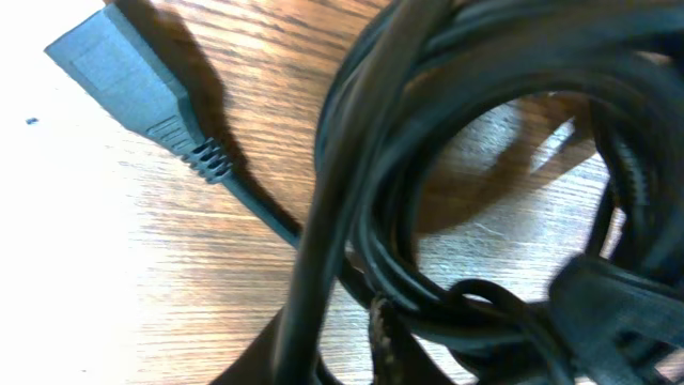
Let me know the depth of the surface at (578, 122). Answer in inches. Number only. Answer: 4.9
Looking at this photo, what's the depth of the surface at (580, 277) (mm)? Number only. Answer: 83
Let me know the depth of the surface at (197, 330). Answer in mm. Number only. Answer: 116
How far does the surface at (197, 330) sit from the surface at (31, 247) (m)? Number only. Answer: 0.052
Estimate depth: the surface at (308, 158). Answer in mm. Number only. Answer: 102
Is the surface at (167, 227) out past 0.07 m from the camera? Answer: yes
